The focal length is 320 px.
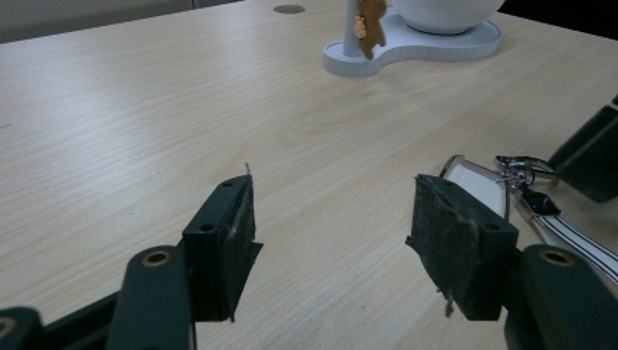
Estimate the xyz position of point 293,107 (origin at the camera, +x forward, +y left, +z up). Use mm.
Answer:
(262, 11, 56)

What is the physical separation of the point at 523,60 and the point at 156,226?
398mm

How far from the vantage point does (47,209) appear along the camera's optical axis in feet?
0.570

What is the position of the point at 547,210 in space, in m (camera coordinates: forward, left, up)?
(0.170, -0.130, -0.020)

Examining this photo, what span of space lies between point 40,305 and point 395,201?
0.585 feet

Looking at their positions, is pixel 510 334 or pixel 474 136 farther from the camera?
pixel 474 136

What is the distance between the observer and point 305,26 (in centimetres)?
41.5

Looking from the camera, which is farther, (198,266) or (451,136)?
(451,136)

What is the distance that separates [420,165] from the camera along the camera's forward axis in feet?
0.691

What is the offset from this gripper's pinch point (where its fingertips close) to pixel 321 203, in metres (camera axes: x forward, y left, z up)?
(0.070, 0.003, -0.010)

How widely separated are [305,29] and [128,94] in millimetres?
236

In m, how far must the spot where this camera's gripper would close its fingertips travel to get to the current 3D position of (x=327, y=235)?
0.059

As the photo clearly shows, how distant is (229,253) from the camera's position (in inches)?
2.89

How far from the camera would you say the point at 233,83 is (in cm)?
29.0

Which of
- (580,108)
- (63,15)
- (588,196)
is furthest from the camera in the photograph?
(63,15)

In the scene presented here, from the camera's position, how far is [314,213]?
17.6cm

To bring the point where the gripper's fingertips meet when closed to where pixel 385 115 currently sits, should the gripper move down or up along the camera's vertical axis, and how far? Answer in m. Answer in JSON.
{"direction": "up", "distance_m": 0.054}

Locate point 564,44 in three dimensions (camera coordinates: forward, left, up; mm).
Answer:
(383, -315, 159)

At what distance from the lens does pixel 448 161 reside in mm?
198

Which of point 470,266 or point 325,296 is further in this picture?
point 325,296

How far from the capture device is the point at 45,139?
22.1 cm

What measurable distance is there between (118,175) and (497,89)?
1.060 feet

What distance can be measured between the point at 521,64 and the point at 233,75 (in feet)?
1.000

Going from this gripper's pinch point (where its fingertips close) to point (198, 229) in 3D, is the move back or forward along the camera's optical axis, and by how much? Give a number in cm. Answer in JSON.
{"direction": "back", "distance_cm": 4.3}

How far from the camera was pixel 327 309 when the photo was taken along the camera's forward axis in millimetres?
136

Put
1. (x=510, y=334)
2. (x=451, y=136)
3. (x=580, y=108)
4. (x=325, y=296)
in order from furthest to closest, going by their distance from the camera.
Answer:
(x=580, y=108), (x=451, y=136), (x=325, y=296), (x=510, y=334)

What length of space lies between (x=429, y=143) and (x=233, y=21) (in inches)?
13.07
